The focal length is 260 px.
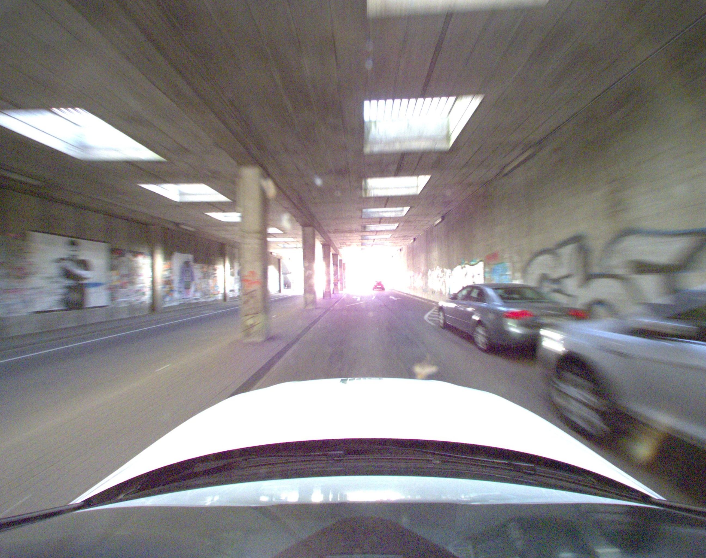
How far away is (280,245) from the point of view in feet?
82.2

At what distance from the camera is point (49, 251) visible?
914 cm

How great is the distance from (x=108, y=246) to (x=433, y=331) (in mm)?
13691

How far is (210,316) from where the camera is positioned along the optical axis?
12.5m

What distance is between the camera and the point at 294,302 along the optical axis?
1850cm

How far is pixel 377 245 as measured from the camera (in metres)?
27.0

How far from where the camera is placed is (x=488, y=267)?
9.91 metres

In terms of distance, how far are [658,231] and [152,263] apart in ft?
58.8

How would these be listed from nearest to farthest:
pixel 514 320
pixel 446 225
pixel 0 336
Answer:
pixel 514 320 → pixel 0 336 → pixel 446 225

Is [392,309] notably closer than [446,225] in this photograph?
Yes

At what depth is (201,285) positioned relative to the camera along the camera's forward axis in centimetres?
1776

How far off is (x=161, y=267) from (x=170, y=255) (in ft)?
3.94

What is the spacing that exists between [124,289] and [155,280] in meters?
1.58

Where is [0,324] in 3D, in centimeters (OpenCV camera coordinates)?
(-1064, 139, 786)

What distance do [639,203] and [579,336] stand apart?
12.2 ft

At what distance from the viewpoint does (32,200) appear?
8671 millimetres

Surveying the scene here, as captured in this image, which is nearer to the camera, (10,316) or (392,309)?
(10,316)

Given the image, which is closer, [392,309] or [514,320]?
[514,320]

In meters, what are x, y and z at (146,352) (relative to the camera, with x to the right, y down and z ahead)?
(-4.82, 1.68, 6.03)

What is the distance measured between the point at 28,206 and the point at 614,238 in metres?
16.0

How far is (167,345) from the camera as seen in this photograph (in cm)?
663

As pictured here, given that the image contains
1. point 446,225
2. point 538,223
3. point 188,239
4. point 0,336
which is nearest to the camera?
point 538,223

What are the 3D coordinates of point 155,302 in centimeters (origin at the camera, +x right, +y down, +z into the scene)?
(-1033, 128, 1347)
